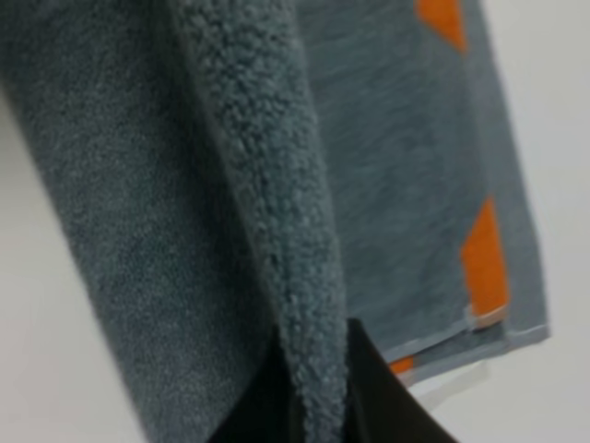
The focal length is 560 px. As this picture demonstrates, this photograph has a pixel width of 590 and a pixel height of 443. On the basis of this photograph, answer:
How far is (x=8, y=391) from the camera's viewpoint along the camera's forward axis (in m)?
0.195

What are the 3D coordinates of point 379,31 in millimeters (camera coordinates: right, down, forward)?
(31, -72, 214)

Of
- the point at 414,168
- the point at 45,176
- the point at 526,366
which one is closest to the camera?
the point at 45,176

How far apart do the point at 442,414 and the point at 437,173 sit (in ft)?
0.329

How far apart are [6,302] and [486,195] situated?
186mm

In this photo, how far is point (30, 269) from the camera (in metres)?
0.195

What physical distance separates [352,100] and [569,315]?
13.6 centimetres

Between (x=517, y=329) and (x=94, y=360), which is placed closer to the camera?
(x=94, y=360)

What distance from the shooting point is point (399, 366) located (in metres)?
0.225

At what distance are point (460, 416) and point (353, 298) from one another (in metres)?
0.073

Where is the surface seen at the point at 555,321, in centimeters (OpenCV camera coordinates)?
(11.3, 4.3, 24.7)

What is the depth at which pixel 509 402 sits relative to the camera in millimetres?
243

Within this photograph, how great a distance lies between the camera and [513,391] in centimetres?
24.3

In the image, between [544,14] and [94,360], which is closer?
[94,360]

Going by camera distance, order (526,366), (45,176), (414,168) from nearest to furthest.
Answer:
(45,176) → (414,168) → (526,366)

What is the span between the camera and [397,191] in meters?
0.219

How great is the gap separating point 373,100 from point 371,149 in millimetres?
19

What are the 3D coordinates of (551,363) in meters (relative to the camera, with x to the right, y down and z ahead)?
(0.111, 0.061, 0.247)

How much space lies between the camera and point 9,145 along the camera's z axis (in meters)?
0.192

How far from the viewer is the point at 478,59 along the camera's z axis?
0.752ft

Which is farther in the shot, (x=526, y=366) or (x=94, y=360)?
(x=526, y=366)

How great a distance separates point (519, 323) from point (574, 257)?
0.128 feet

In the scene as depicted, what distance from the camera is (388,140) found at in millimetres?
217
